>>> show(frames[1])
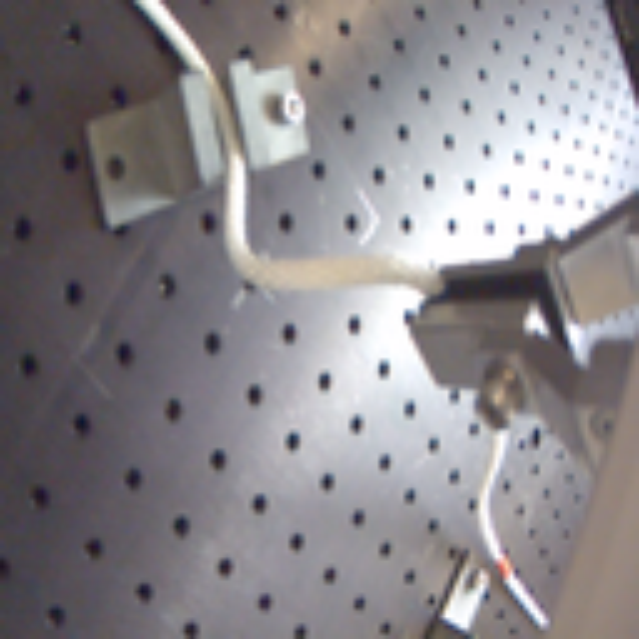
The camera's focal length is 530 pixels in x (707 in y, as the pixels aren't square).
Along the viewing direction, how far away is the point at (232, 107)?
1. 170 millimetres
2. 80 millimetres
1.
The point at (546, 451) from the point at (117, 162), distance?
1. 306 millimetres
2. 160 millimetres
1.
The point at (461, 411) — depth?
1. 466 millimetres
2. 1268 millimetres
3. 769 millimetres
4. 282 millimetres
4.
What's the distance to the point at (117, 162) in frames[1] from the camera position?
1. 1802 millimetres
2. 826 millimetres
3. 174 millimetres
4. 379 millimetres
3.
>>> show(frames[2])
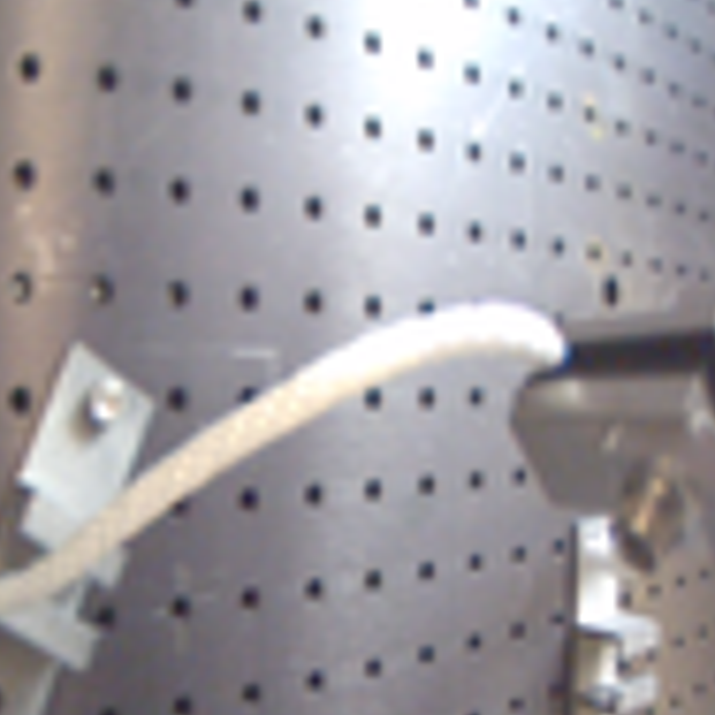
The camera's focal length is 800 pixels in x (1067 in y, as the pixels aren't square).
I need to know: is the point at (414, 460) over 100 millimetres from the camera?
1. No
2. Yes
2.
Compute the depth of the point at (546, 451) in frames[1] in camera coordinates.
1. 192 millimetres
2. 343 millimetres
2.
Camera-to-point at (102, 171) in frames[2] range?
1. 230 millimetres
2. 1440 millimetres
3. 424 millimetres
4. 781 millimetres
1.
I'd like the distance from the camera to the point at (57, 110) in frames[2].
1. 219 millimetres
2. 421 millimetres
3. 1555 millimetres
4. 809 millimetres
1.
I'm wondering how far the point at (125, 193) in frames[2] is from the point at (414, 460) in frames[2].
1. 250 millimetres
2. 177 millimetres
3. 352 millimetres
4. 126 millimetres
4.
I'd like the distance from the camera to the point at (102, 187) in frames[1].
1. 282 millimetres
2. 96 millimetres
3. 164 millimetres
3.
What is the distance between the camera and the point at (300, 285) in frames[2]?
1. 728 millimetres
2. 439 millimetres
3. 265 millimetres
3.
